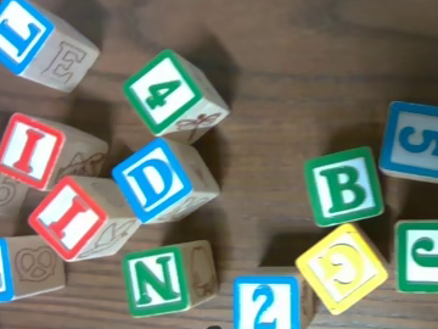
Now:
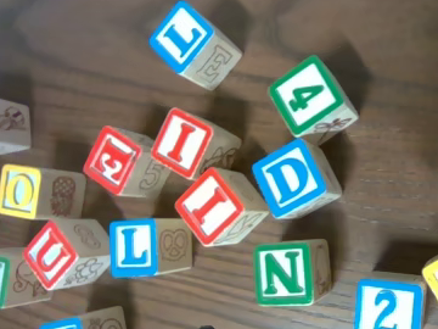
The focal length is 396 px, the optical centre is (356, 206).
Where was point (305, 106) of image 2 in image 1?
[164, 103]
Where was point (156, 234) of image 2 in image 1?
[9, 255]
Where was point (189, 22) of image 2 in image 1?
[24, 16]
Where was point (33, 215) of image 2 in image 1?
out of view
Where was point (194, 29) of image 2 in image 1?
[30, 25]
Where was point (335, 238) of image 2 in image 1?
[217, 237]
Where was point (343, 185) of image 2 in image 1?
[221, 183]
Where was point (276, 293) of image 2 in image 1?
[151, 301]
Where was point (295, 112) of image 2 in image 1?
[153, 110]
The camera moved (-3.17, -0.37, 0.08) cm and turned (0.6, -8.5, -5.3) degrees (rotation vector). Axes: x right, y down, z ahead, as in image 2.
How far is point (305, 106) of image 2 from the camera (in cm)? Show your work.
In image 1: (164, 103)
Lens distortion: small
Without the rotation = (164, 103) rotated by (-0.6, 8.5, 5.3) degrees = (242, 99)
Disparity in x = 242 - 305 = -63 px
Pixels from centre = 242 - 356 = -114 px
Depth = (focal length × move right - pixels from centre × move ahead) / disparity = (396 × (-3.17) - (-114) × 0.08) / (-63) = (-1255.32 - (-9.12)) / (-63) = -1246.2 / (-63) = 19.8 cm
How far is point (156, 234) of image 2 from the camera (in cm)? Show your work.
In image 1: (9, 255)
Lens distortion: too large to triangulate
Estimated depth ≈ 20.7 cm
